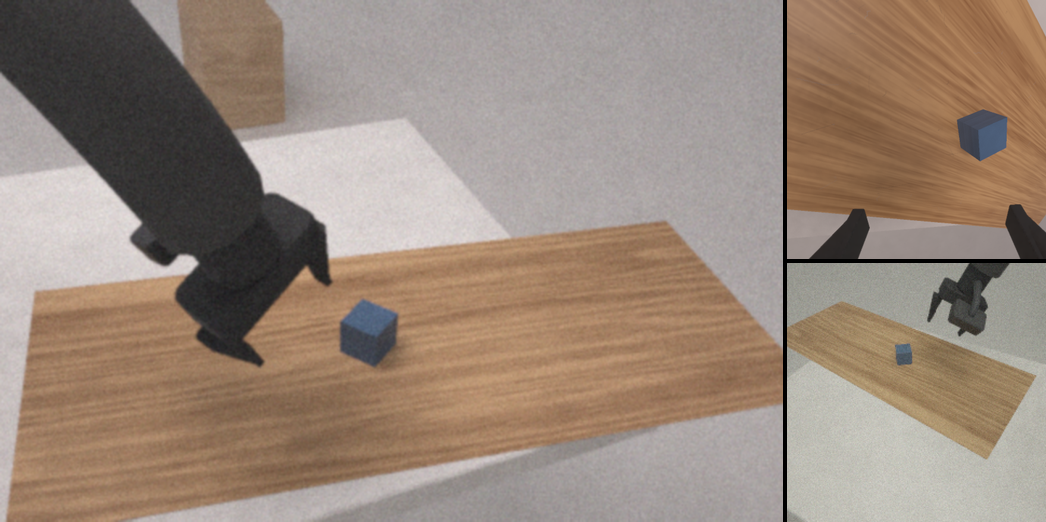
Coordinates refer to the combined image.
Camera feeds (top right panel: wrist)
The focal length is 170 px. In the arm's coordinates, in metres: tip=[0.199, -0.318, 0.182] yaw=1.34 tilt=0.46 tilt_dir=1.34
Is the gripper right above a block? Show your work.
Block: pixel (983, 133)
Going straight down, the gripper lands at: (893, 146)
Error right in the picture ~ 0.078 m
Error up in the picture ~ 0.010 m
Picture right, in the arm's axes = (cos(yaw), sin(yaw)) = (cos(1.34), sin(1.34)) = (0.229, 0.973)
Picture up, in the arm's axes = (-sin(yaw), cos(yaw)) = (-0.973, 0.229)
Move = error right * picture right + error up * picture up = 0.078 * (0.229, 0.973) + 0.010 * (-0.973, 0.229) = (0.008, 0.078) m
New position = tip + move = (0.199, -0.318) + (0.008, 0.078) = (0.207, -0.240) m
Distance to move = sqrt(0.008**2 + 0.078**2) = 0.078 m
Lined up (within 0.02 m)? 0.078 >= 0.02, so no
